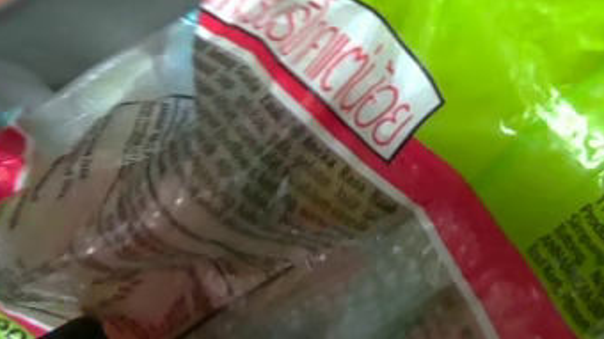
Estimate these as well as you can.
Prompt: Compare the depth of the spot at (183, 148) and the spot at (29, 87). Which is farther?
Response: spot at (29, 87)

Prompt: Report the depth value at the spot at (551, 107). Use centimeters. Just the number.
Response: 7

Prompt: Along the viewing direction, how far away is the spot at (436, 213)? Use centimeters. Just the number.
Response: 7

Prompt: So how far away from us is the spot at (66, 224) in this picture? Use centimeters. Just the number.
Response: 9

